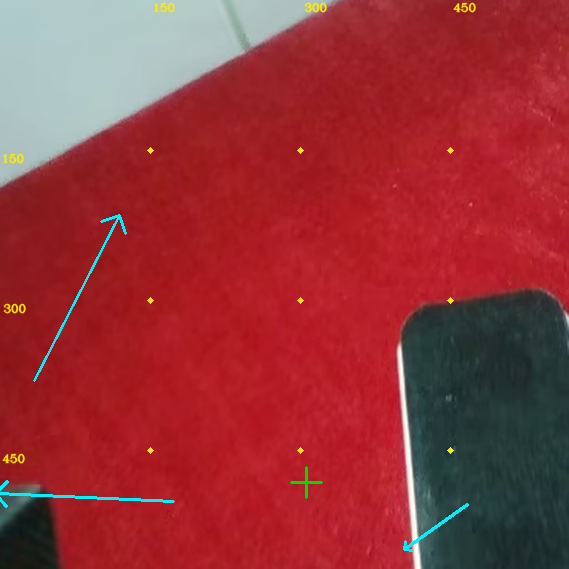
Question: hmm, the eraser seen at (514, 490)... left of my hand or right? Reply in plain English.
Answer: Right, judging by the image.

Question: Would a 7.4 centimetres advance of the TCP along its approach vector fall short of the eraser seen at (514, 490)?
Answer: Yes.

